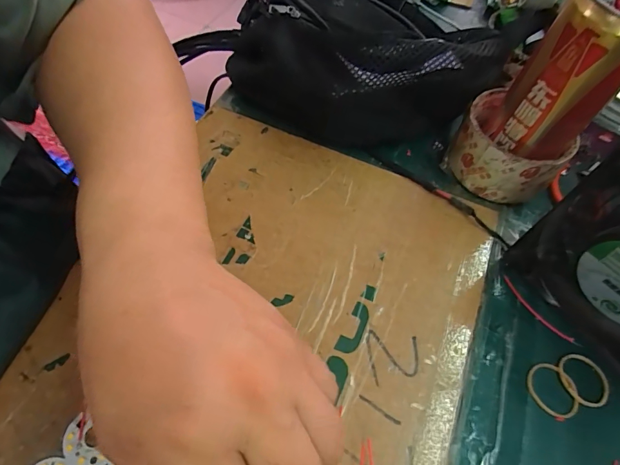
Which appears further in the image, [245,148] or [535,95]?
[245,148]

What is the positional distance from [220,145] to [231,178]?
38 millimetres

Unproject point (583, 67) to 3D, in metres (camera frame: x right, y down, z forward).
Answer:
(0.156, -0.094, 0.219)

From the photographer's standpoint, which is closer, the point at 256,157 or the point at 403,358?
the point at 403,358

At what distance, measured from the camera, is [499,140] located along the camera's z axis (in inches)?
11.21

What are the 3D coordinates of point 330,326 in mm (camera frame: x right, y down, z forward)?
(13, 61, 247)

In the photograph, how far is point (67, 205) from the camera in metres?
0.30

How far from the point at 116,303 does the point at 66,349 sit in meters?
0.12

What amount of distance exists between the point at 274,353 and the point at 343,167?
0.20 metres

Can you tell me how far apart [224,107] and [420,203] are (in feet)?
0.63

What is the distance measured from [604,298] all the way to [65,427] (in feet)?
1.04

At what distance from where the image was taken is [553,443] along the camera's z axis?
223 millimetres

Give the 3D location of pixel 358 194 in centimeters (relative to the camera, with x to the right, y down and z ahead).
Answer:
(3.9, -3.0, 30.4)

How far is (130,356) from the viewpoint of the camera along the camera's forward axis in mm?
136

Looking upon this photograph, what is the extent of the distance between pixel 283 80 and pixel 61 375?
26.0 cm

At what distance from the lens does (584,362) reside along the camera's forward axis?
24.9 centimetres

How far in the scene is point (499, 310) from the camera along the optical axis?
26.5 centimetres

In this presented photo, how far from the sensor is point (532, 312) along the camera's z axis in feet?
0.87

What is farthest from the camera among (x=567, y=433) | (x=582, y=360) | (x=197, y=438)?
(x=582, y=360)

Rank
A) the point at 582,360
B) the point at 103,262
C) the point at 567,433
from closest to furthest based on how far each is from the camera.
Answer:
1. the point at 103,262
2. the point at 567,433
3. the point at 582,360

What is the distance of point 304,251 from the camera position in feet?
0.90

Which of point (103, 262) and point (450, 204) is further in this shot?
point (450, 204)

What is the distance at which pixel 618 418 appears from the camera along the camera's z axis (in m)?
0.23
